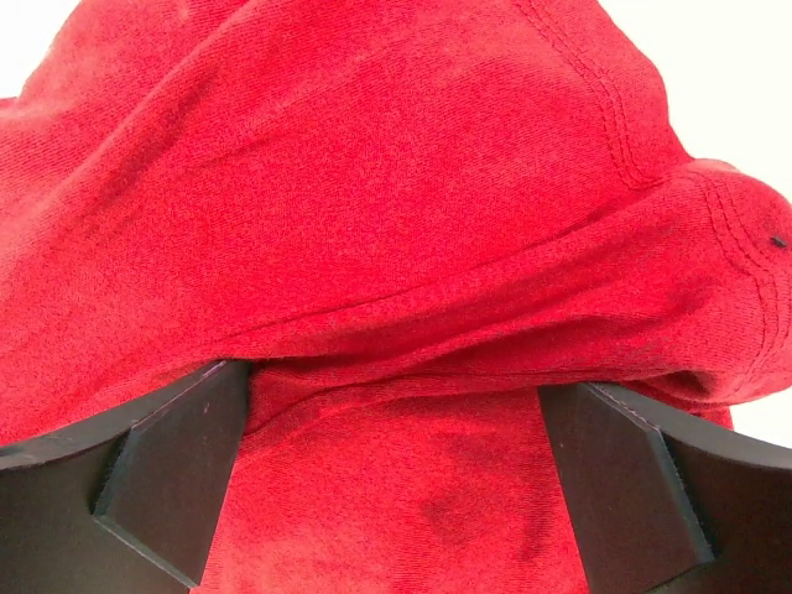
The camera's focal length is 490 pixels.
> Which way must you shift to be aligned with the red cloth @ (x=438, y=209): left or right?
Right
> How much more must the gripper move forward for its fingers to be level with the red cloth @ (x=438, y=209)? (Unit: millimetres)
Around 18 mm
